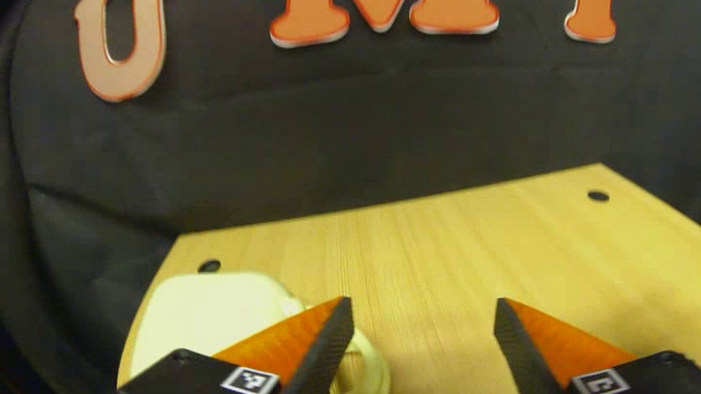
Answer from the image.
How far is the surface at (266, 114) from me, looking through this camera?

482 millimetres

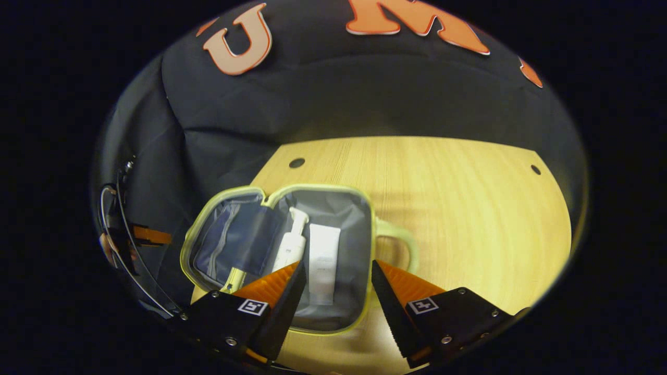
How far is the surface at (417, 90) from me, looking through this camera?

319 millimetres

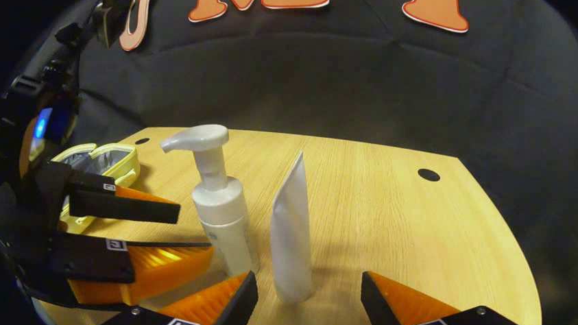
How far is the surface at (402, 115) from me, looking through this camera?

531 millimetres

